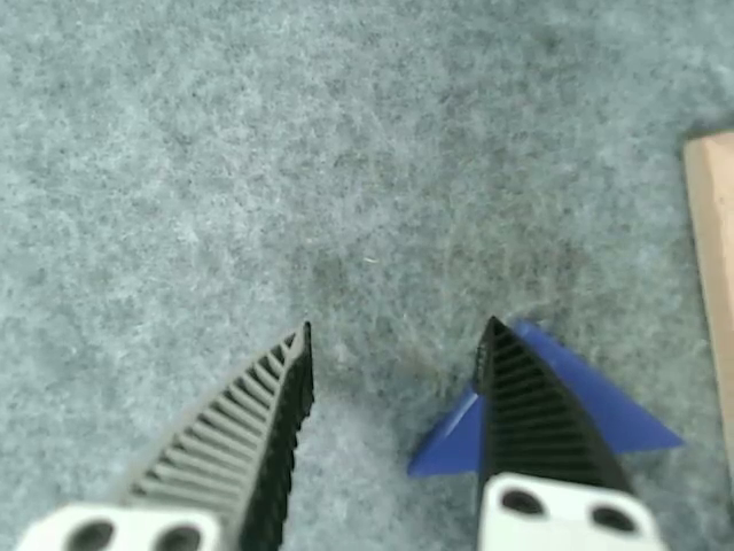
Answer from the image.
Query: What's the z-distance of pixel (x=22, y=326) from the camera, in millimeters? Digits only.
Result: 133
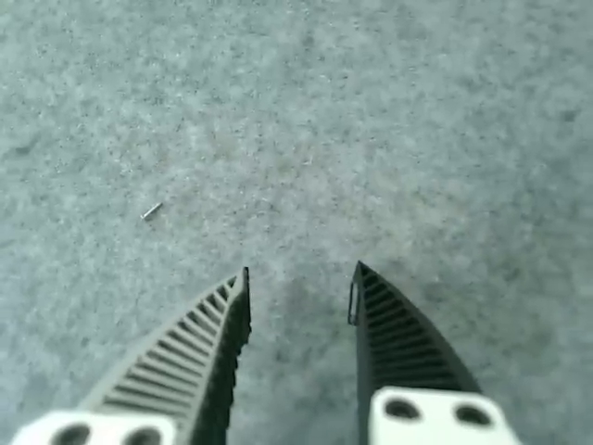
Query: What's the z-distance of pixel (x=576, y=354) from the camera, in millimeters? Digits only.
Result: 118
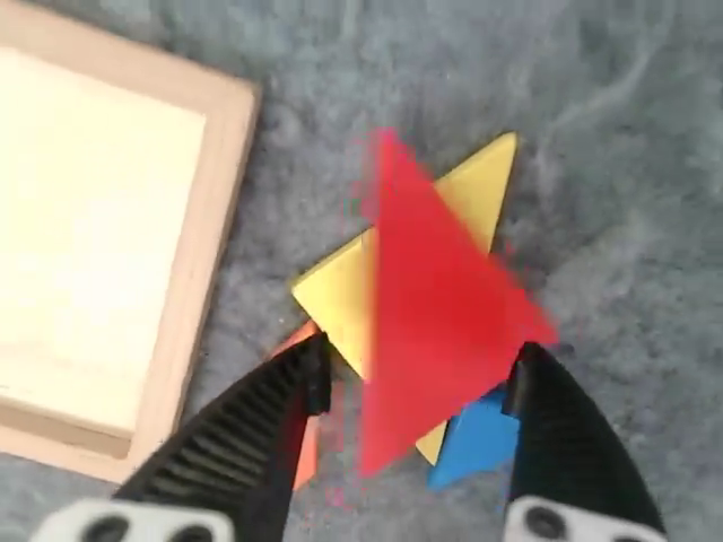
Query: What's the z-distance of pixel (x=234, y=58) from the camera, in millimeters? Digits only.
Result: 122
